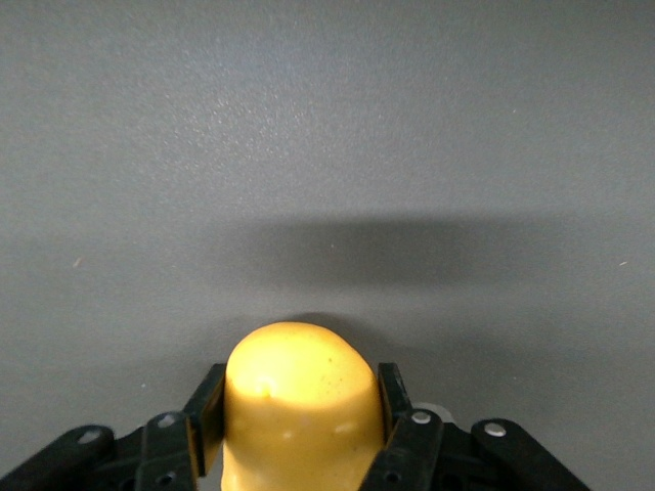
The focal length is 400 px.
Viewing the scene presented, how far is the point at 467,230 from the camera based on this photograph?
0.534 ft

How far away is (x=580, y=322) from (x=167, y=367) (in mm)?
179

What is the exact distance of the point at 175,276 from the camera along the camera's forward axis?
0.542 feet

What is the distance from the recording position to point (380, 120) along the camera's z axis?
0.513 feet

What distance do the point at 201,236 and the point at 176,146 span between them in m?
0.037

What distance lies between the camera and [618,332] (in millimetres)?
169

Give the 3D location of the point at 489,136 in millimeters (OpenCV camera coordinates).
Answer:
(63, -45, 157)

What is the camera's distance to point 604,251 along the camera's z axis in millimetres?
164

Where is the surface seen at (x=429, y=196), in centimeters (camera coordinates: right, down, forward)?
(4.0, -2.1, 16.1)

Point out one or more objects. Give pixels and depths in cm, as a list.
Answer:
- potato [298, 404]: 12.5 cm

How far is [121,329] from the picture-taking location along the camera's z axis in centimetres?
16.8

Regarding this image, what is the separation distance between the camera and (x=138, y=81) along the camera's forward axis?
154 millimetres

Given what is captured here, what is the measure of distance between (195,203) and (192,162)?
0.054 ft

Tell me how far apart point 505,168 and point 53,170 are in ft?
0.597

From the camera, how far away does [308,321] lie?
6.62 inches
